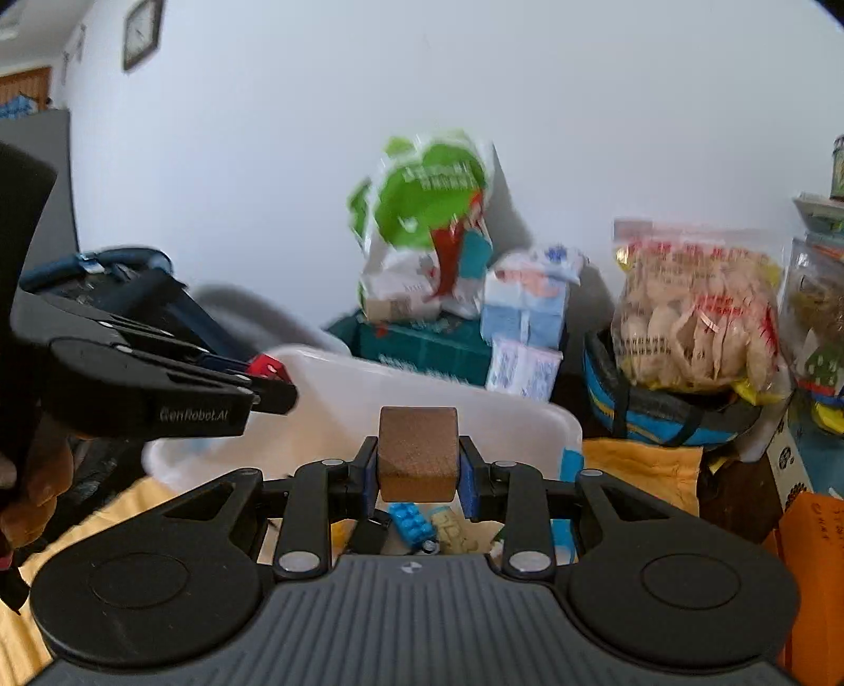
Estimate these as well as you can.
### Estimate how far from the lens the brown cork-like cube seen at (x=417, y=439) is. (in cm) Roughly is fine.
Roughly 12 cm from the viewpoint.

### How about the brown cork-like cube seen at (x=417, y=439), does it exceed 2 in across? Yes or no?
No

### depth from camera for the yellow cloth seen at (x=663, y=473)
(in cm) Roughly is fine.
37 cm.

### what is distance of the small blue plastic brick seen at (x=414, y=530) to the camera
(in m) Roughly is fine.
0.32 m from the camera.

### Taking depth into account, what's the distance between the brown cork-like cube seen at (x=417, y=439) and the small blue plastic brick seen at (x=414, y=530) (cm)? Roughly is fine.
They're about 24 cm apart.

